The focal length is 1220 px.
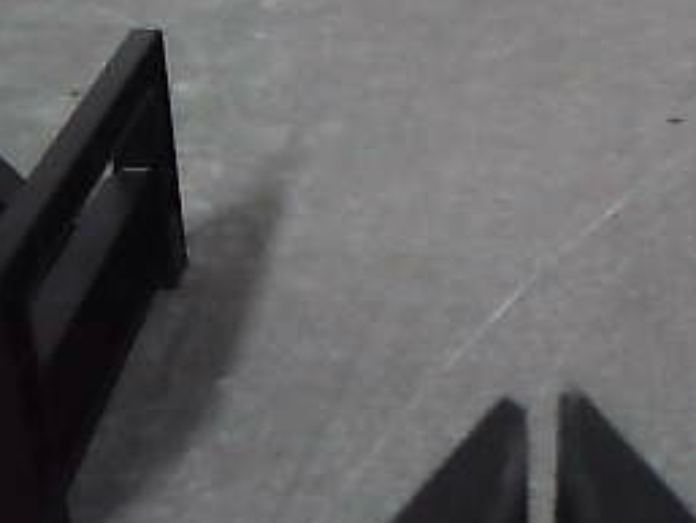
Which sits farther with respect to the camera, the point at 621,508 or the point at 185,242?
the point at 185,242

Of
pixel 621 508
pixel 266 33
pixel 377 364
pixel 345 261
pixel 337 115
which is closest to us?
pixel 621 508

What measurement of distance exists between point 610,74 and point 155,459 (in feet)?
0.85

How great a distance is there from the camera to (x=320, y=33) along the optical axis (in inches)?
20.46

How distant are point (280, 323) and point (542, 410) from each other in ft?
0.27

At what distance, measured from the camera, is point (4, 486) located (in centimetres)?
27.3

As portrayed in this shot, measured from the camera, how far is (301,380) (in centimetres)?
33.8

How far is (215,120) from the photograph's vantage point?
45.7 centimetres

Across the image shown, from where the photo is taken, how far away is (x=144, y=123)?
337mm

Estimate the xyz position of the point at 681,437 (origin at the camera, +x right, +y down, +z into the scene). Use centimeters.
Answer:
(8.6, 4.6, 31.3)

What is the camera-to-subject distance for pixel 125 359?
0.35 metres

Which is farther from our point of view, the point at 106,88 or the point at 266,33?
the point at 266,33

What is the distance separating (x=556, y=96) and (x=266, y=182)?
12.4cm

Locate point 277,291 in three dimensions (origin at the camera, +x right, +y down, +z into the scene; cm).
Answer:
(-2.0, 0.9, 37.0)

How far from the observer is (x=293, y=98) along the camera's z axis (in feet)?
1.54

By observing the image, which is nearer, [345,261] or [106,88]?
[106,88]

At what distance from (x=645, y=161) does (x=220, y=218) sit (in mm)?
149

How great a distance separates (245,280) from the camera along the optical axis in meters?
0.38

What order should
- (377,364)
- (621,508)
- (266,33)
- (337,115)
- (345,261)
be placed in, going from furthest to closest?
(266,33) > (337,115) > (345,261) > (377,364) > (621,508)

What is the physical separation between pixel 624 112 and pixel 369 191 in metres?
0.11

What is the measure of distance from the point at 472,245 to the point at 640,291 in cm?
5.6

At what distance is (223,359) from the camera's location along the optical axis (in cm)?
34.7

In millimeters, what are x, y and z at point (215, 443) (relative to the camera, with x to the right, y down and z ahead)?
(-32, 45, 320)
